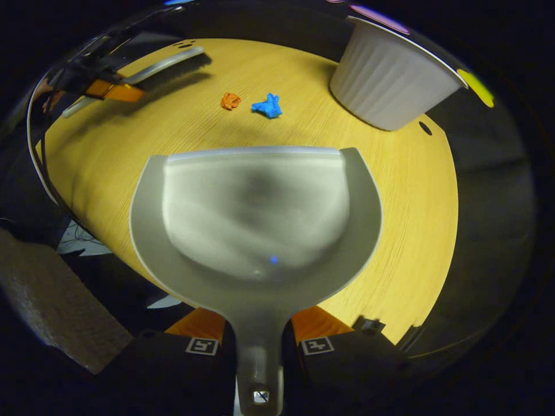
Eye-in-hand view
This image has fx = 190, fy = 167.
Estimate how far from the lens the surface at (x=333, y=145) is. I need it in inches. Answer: 11 in
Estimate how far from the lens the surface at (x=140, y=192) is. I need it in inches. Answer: 5 in
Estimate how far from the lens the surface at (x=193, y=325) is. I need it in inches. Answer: 3 in
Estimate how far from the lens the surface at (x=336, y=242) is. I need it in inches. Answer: 6 in
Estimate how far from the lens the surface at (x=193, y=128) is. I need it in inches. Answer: 9 in
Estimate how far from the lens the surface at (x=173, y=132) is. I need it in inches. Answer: 9 in
